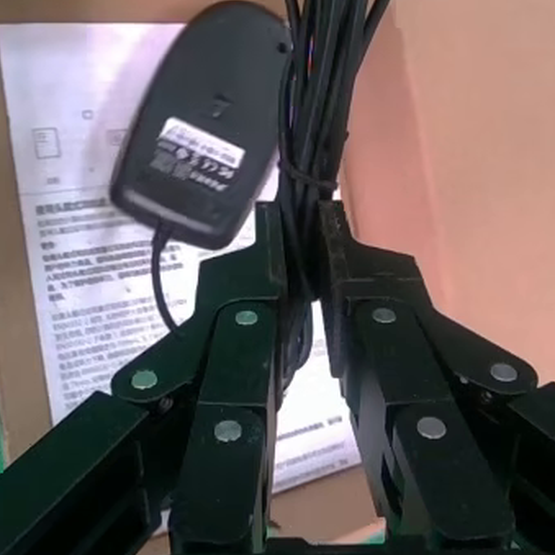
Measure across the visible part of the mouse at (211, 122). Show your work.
Actual span ≈ 10.5 cm
Opposite edges: (164, 234), (261, 7)
Span in the image = √((261 - 164)² + (234 - 7)²) = 247 px
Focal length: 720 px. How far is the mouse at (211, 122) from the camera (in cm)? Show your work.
Distance = focal length × actual span / span in the image = 720 × 10.5 / 247 = 30.6 cm
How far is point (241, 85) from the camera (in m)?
0.30
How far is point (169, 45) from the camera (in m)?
0.30
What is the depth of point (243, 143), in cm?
29.7
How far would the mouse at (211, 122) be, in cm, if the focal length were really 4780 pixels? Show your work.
Distance = focal length × actual span / span in the image = 4780 × 10.5 / 247 = 203.2 cm
